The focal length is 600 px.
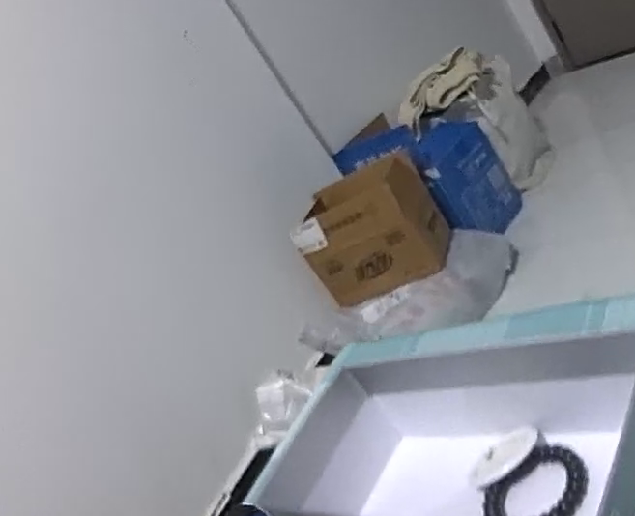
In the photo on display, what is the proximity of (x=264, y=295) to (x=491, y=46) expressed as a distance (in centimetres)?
144.7

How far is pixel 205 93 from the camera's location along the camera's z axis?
1.28m

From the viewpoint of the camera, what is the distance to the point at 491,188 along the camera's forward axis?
142.0 centimetres

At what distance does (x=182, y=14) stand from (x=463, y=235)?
82.3 centimetres

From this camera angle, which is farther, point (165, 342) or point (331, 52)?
point (331, 52)

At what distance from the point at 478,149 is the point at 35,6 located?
3.534 ft

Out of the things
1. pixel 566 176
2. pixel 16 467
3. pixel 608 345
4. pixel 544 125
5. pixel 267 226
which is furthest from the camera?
pixel 544 125

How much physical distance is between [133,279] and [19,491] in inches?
17.20

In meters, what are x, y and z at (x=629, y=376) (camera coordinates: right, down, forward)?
(0.127, 0.048, 0.217)

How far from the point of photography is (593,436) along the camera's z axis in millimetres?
246

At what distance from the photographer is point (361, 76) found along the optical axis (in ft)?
5.32

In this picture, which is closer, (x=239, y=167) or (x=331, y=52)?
(x=239, y=167)

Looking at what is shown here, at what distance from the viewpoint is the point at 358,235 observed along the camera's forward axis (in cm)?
121.3

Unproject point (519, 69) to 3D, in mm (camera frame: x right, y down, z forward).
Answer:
(775, -793, 2260)

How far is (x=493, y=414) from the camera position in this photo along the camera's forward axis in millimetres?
283

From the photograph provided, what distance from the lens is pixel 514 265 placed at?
1289 millimetres

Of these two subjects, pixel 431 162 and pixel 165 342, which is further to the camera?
pixel 431 162

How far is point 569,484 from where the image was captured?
22.8 centimetres

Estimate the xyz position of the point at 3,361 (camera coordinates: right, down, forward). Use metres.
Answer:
(-0.553, 0.148, 0.917)

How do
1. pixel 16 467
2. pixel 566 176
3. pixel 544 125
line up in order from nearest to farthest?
pixel 16 467
pixel 566 176
pixel 544 125

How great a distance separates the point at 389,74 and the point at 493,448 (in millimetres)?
1561

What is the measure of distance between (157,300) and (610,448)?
998 mm

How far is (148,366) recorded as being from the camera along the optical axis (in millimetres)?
1092
